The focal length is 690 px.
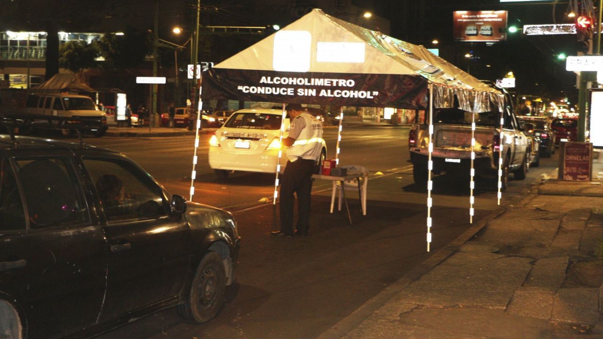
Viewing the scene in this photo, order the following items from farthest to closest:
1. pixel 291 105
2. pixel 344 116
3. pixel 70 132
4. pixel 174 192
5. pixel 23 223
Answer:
1. pixel 344 116
2. pixel 70 132
3. pixel 174 192
4. pixel 291 105
5. pixel 23 223

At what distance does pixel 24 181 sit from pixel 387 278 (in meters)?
4.75

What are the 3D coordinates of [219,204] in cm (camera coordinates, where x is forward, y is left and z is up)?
(1288, 152, -65)

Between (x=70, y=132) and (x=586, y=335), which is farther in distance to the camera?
(x=70, y=132)

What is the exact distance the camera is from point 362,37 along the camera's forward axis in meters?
11.0

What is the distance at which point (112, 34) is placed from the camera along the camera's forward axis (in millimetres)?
52188

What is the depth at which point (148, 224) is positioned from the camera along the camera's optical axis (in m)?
5.27

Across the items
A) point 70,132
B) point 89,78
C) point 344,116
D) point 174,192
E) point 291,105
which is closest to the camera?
point 291,105

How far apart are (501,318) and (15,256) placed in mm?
4157

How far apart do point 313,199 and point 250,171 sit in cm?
207

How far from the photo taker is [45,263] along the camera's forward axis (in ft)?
13.9

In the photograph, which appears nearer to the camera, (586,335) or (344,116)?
(586,335)

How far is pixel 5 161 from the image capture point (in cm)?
417

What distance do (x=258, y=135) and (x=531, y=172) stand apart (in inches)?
411

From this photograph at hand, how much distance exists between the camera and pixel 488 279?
767 cm

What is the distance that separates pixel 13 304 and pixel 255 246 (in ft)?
17.8

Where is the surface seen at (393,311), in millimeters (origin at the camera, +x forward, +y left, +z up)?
(6359, -839, -1305)

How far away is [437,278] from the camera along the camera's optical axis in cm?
770

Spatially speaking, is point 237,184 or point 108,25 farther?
point 108,25

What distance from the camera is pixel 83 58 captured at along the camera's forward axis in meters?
52.9

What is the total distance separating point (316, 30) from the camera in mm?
10992

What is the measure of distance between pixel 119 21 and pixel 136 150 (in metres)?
39.0

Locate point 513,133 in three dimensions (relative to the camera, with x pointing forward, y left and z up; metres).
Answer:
(17.58, -5.36, 0.92)
